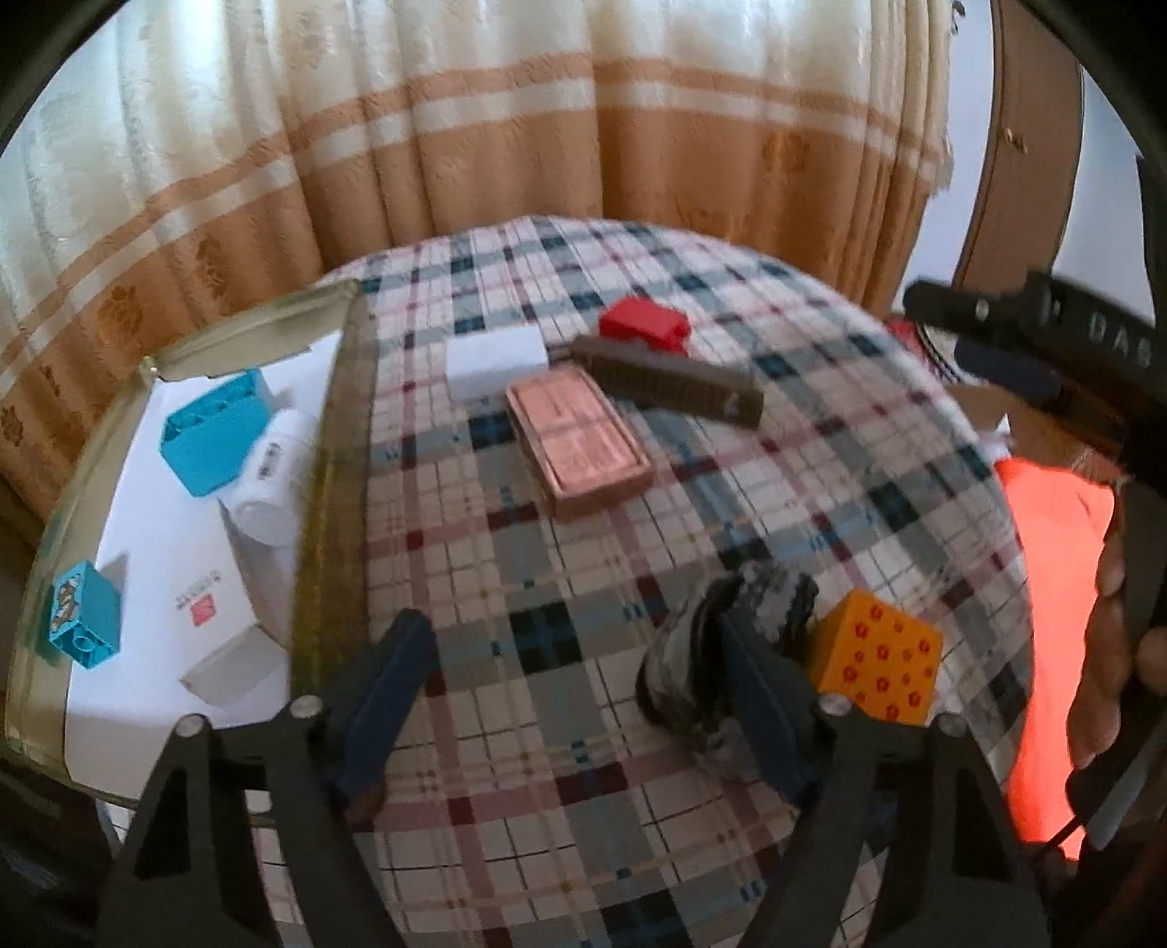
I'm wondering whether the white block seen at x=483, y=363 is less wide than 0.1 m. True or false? True.
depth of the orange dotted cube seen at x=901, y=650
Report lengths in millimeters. Somewhere near 98 mm.
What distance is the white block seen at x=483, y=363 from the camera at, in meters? 0.212 m from the camera.
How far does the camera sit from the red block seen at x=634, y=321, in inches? The camera is 8.4 in from the red block seen at x=634, y=321.
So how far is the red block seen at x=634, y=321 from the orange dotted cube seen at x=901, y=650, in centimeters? approx 18.9 cm
